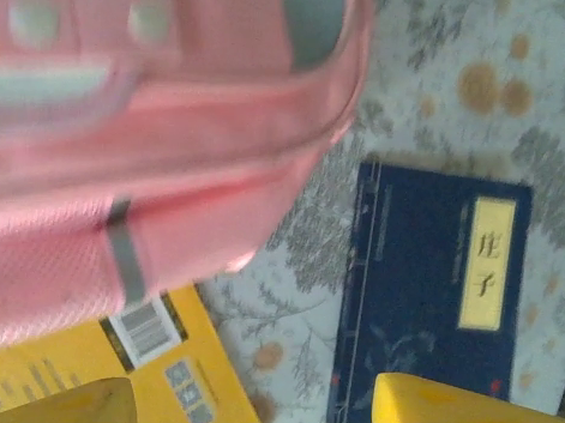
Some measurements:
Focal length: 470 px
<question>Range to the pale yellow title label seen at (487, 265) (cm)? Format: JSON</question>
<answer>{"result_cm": 34.2}</answer>
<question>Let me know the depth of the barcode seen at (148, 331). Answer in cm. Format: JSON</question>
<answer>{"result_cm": 24.9}</answer>
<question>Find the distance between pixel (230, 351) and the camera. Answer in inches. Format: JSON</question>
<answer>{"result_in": 11.4}</answer>
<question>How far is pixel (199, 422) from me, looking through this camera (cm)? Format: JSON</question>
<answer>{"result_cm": 26.5}</answer>
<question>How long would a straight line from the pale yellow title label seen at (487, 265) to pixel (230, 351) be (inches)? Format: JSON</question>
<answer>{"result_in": 7.5}</answer>
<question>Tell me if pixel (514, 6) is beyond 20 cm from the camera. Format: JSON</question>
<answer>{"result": true}</answer>
